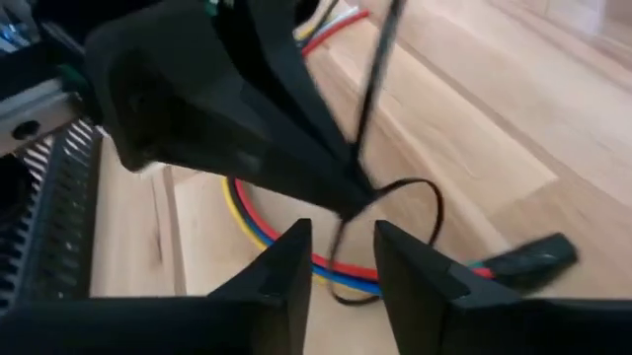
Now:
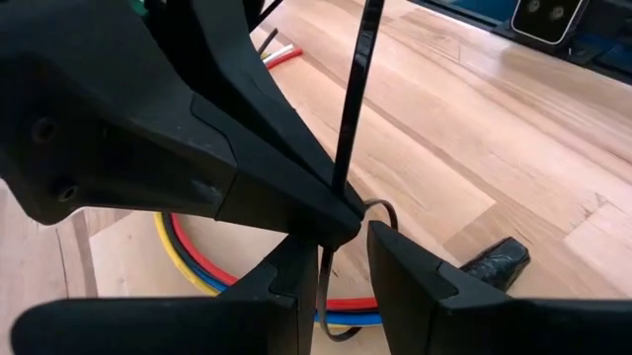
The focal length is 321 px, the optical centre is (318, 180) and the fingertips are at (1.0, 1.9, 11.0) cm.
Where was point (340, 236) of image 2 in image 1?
[352, 208]
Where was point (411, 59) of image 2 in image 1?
[487, 14]
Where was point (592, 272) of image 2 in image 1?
out of view
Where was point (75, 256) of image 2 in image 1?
[164, 199]
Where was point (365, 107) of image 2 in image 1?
[427, 71]
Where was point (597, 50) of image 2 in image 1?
out of view
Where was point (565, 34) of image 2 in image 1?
out of view
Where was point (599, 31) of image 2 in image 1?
out of view
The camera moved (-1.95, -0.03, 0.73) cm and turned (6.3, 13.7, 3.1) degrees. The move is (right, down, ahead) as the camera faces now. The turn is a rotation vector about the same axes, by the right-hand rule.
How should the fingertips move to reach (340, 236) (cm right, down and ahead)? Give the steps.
In image 1: (352, 208)
Lens distortion: small
Corrected for the turn = (352, 208) rotated by (-6.3, -13.7, -3.1) degrees = (277, 245)
Parallax in x = 277 - 340 = -63 px
Pixels from centre = 277 - 318 = -41 px
Depth = (focal length · move right - pixels from centre · move ahead) / parallax = (321 · (-1.95) - (-41) · 0.73) / (-63) = (-625.95 - (-29.93)) / (-63) = -596.02 / (-63) = 9.5 cm
Right of the camera = (x - centre x) · depth / focal length = (340 - 318) · 9.5 / 321 = 0.7 cm
Down from the camera = (y - centre y) · depth / focal length = (236 - 180) · 9.5 / 321 = 1.7 cm
From the fingertips = (right, down, depth) - fingertips = (0.7, 1.7, 9.5) - (1.0, 1.9, 11.0) = (-0.3, -0.2, -1.5) cm
Between the fingers? yes
